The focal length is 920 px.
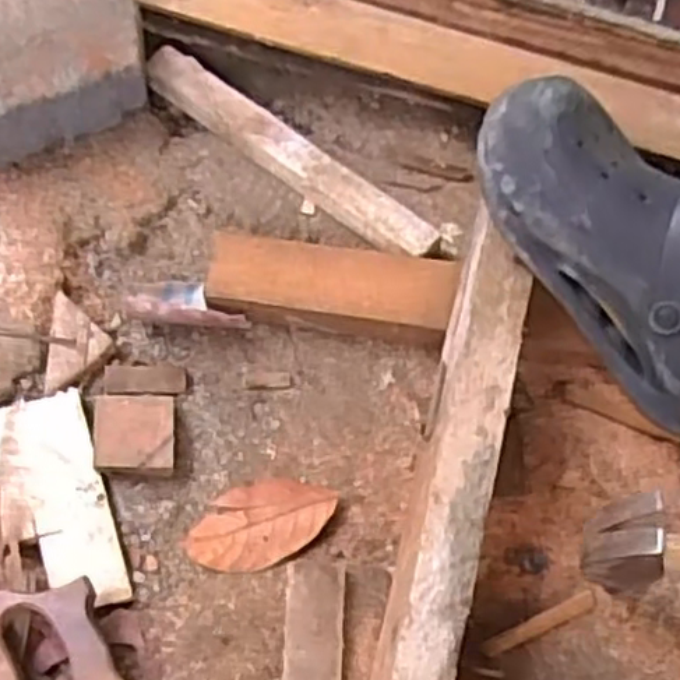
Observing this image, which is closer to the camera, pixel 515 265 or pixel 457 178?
pixel 515 265

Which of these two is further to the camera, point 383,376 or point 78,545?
point 383,376

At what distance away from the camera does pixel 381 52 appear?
0.818 m

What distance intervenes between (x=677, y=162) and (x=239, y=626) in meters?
0.495

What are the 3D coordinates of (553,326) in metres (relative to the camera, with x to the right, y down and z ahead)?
(0.159, -0.007, 0.721)

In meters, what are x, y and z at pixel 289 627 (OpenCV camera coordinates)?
(-0.032, 0.187, 0.576)

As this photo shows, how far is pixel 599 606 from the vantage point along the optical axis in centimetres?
64.5

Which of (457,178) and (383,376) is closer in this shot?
(383,376)

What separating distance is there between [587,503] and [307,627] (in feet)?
0.776

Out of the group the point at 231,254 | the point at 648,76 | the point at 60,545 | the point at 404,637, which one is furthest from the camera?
the point at 648,76

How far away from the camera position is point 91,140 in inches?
32.08

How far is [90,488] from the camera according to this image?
0.669 metres

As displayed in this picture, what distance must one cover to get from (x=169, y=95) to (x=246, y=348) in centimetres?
24.3

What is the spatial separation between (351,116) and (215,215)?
0.521 feet

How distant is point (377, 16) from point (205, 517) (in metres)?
0.468

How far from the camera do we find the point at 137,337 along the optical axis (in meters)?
0.750

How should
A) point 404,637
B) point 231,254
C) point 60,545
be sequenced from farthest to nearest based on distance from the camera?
1. point 231,254
2. point 60,545
3. point 404,637

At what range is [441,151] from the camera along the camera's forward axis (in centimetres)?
83.0

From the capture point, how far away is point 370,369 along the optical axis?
73.2 centimetres

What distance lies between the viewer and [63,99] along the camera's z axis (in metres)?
0.762

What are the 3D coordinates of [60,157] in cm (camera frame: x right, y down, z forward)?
(-24.4, -15.7, 80.7)

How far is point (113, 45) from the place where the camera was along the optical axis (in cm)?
77.7

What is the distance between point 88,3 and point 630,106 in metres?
0.455
